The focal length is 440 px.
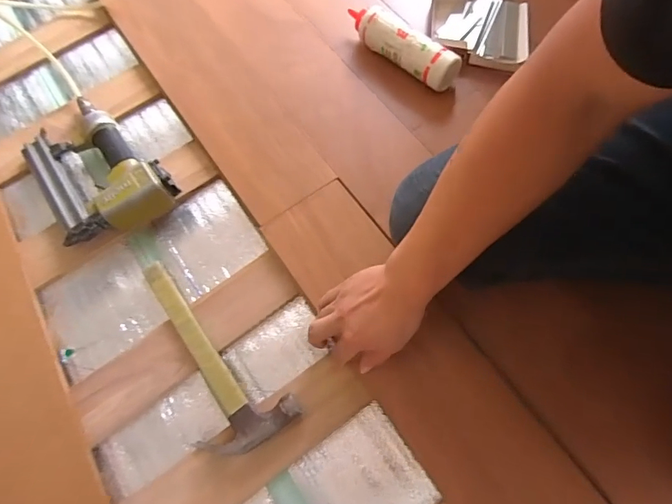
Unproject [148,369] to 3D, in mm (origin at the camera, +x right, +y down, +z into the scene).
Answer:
(-250, 157, 588)

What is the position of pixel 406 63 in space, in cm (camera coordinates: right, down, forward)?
(11.2, -30.1, 70.4)

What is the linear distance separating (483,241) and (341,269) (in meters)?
0.24

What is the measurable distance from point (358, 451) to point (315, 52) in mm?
646

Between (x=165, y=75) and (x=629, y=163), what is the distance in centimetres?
70.3

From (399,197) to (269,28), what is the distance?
491 millimetres

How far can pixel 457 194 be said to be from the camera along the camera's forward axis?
39.5cm

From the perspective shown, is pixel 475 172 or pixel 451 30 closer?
pixel 475 172

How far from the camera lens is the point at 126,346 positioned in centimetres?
61.4

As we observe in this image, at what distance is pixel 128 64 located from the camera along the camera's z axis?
2.705 ft

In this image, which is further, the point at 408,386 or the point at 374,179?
the point at 374,179

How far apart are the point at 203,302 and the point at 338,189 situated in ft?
0.83

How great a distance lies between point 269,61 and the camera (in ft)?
2.52

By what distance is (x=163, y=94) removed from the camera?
2.518 ft

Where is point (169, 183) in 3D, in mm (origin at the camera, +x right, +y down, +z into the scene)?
(-244, -100, 646)

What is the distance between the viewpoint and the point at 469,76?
72.2 centimetres

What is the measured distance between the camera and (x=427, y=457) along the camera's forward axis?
0.53 meters

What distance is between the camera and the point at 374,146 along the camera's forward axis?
68.3cm

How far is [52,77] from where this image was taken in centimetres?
81.0

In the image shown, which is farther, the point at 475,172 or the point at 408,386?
the point at 408,386

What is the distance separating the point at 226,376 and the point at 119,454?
168mm

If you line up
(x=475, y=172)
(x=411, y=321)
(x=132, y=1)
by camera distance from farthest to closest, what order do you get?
(x=132, y=1) → (x=411, y=321) → (x=475, y=172)

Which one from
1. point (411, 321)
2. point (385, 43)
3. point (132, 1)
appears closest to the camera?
point (411, 321)
